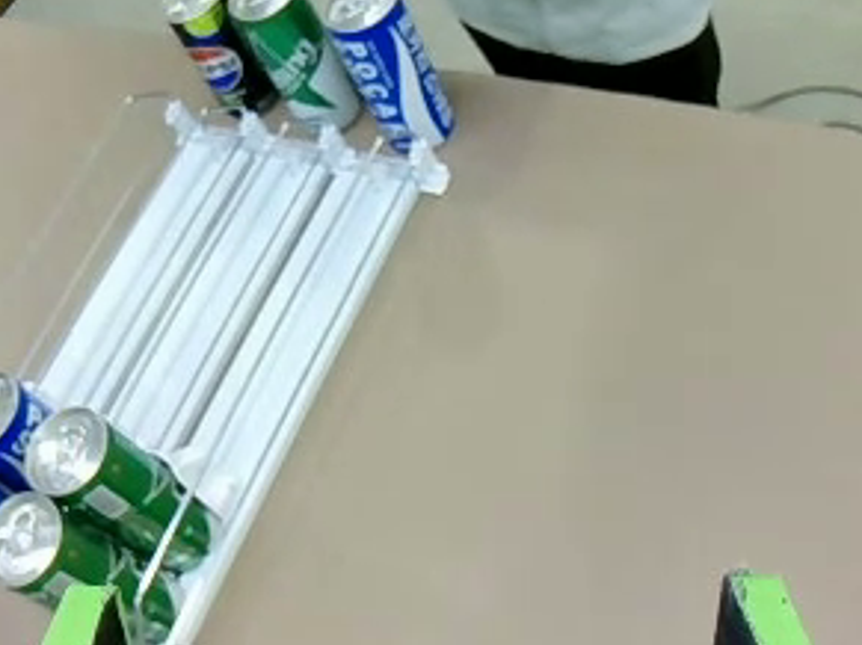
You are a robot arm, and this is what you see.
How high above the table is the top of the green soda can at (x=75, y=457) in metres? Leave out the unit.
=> 0.146
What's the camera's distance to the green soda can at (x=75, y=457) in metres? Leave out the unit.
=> 0.528
